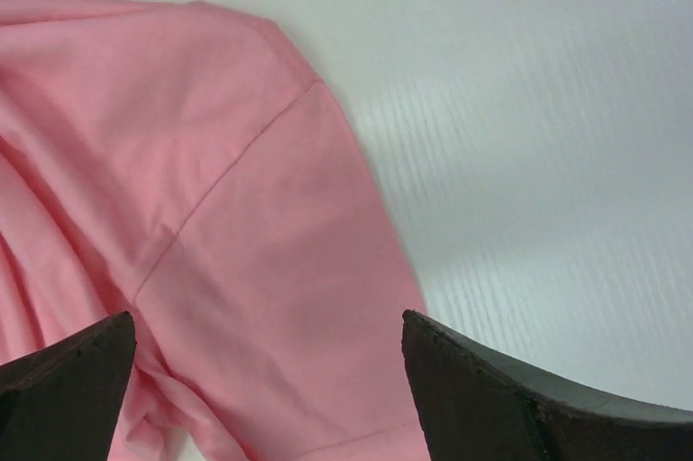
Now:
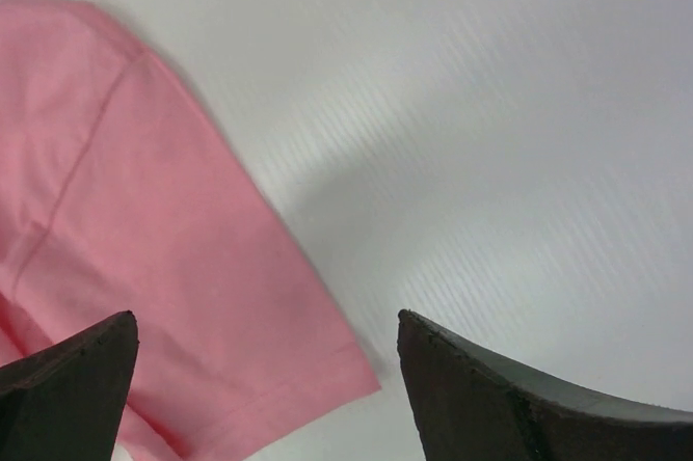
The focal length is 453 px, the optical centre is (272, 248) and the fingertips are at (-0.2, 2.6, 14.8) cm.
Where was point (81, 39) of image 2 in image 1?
[260, 60]
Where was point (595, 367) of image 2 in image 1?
out of view
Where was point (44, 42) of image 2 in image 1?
[219, 53]
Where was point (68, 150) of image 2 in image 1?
[214, 162]
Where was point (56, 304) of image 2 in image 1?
[176, 314]
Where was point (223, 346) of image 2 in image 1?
[327, 385]
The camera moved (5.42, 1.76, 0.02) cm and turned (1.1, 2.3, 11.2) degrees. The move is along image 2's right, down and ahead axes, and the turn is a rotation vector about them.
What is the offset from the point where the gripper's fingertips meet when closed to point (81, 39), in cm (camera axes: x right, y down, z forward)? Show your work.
Same point in image 1: (260, 60)
Lens distortion: small
Corrected for the turn = (260, 60) rotated by (-1.1, -2.3, -11.2) degrees = (207, 77)
Shift in x = 207 − 81 = 126 px
Pixels from centre = 207 − 272 = -65 px
Depth = (focal length × move right − pixels from centre × move ahead) / shift = (453 × 5.42 − (-65) × 0.02) / 126 = (2455.26 − (-1.3)) / 126 = 2456.56 / 126 = 19.5 cm
Right of the camera = (x − centre x) × depth / focal length = (81 − 272) × 19.5 / 453 = -8.2 cm
Down from the camera = (y − centre y) × depth / focal length = (39 − 248) × 19.5 / 453 = -9.0 cm
From the fingertips = (right, down, depth) − fingertips = (-8.2, -9.0, 19.5) − (-0.2, 2.6, 14.8) = (-8.0, -11.6, 4.7) cm
Between the fingers? no
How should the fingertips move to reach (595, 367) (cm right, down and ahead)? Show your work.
Same point in image 1: out of view, so can't triangulate
Depth by eye ≈ 20.1 cm
Right of the camera ≈ 14.6 cm
Down from the camera ≈ 5.4 cm
From the fingertips = (right, down, depth) − fingertips = (14.6, 5.4, 20.1) − (-0.2, 2.6, 14.8) = (14.8, 2.8, 5.3) cm
Between the fingers? no
